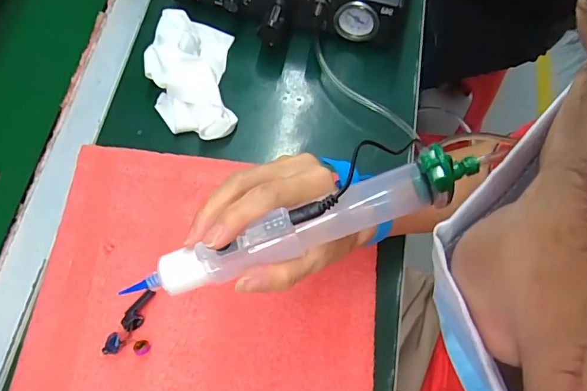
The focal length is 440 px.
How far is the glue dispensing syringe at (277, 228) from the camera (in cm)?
23.6
